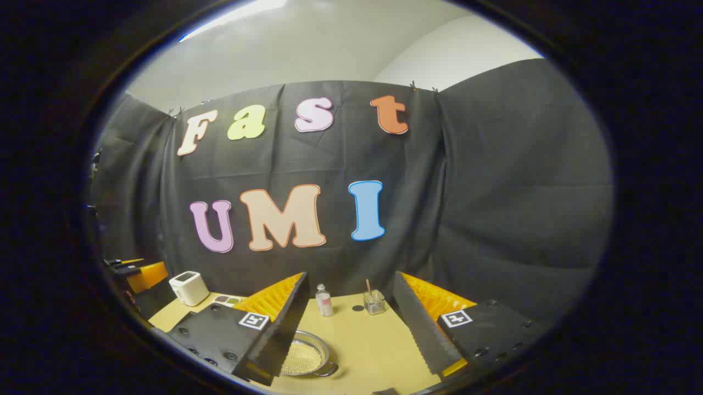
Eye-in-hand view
Based on this photo, what's the distance between pixel (446, 88) and the small bottle near (323, 301)? Answer in m. Format: JSON
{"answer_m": 1.586}
Along the camera's depth axis, how much farther is pixel (444, 274) than the small bottle near (323, 301)? Answer in m. Format: JSON
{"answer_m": 0.222}
what depth is pixel (277, 281) at
Answer in m. Format: JSON
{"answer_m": 0.739}
please estimate depth for pixel (354, 230)
Answer in m. Format: JSON
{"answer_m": 0.822}
